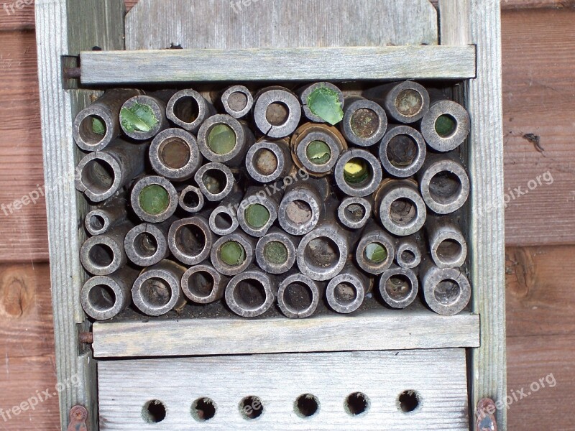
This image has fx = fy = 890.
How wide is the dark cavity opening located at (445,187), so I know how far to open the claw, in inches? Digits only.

0.4

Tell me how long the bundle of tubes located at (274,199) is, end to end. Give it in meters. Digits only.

0.112

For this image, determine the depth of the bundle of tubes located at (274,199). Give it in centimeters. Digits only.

26.5

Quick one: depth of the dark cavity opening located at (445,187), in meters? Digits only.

0.272

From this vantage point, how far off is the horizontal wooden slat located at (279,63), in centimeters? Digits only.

25.5

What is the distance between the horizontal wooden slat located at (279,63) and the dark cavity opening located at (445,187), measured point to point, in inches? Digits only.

2.5

